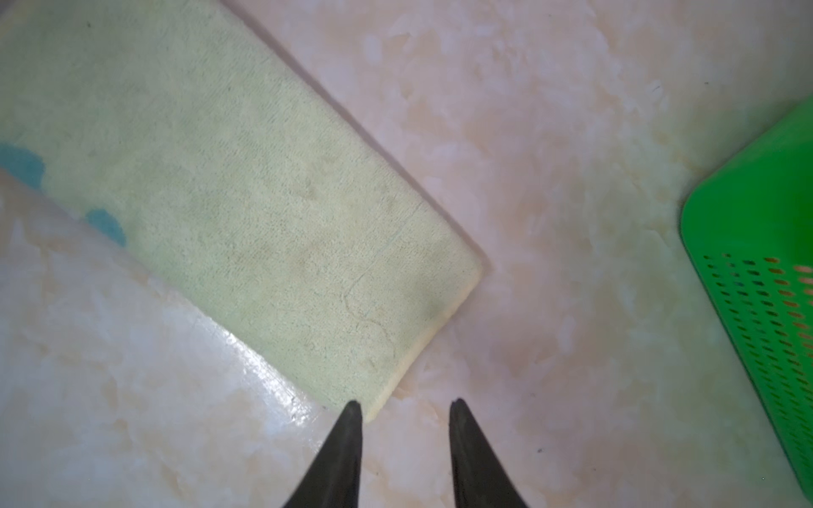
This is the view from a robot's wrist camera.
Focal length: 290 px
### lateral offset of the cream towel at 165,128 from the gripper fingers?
It's 128 millimeters to the left.

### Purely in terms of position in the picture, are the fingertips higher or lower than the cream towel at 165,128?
In the picture, the fingertips appear lower than the cream towel at 165,128.

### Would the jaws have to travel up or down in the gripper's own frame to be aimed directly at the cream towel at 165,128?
It's up in the gripper's frame.

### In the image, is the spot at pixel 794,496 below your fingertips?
Yes.

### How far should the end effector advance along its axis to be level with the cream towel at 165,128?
Close to 107 millimeters.

